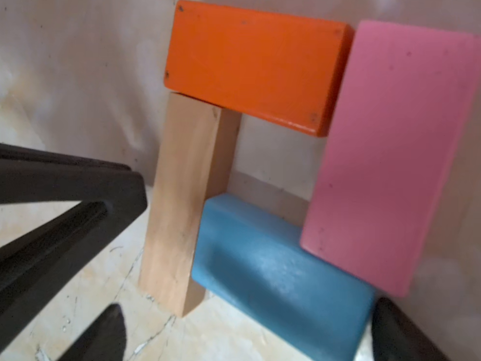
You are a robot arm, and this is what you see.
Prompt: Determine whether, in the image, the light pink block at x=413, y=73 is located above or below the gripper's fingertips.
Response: Above

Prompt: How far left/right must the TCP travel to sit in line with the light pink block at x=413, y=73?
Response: Right: 1.5 in

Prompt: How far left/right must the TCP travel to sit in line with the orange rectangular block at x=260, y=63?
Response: Right: 0.2 in

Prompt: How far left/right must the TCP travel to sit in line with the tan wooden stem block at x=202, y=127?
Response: Left: 0.6 in

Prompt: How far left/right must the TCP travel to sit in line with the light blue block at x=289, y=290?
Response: Right: 0.5 in

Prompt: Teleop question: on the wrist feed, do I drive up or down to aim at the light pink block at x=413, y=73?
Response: Up

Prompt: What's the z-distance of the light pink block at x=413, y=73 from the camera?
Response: 3.0 in

